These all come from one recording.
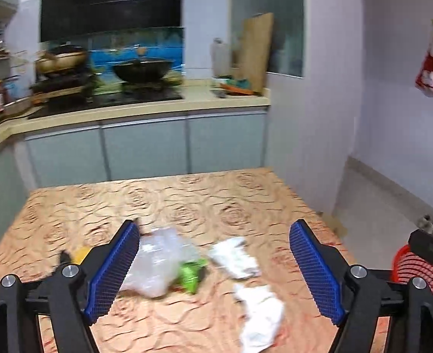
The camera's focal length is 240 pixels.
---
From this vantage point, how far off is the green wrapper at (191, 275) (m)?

0.291 meters

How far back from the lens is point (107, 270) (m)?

0.077 meters

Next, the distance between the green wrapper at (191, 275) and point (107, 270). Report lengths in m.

0.234 meters

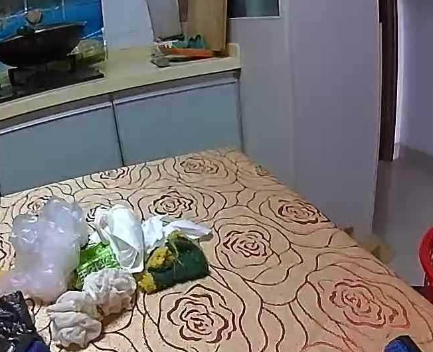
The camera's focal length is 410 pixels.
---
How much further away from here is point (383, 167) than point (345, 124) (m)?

1.220 meters

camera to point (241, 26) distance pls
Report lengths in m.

1.115 meters

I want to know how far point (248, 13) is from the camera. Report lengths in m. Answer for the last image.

1.094 meters

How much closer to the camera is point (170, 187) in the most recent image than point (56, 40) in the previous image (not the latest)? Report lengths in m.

0.371 meters

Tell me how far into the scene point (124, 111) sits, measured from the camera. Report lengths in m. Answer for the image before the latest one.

0.858 meters

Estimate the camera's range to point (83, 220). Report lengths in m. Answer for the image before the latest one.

0.413 meters

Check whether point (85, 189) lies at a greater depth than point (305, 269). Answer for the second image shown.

yes

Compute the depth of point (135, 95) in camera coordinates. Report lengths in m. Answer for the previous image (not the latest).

1.056 meters

